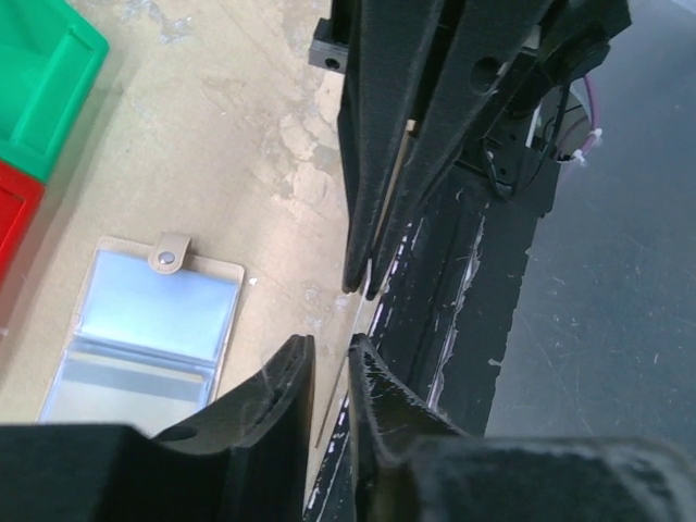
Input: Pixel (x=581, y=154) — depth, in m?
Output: around 0.457 meters
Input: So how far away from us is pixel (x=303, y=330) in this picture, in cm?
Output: around 35.3 centimeters
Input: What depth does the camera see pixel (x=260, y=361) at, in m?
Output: around 0.340 meters
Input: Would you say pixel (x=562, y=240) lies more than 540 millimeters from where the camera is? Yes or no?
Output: no
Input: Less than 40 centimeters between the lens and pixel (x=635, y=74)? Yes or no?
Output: no
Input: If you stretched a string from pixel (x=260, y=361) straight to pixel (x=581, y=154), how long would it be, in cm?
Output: around 36.3 centimeters
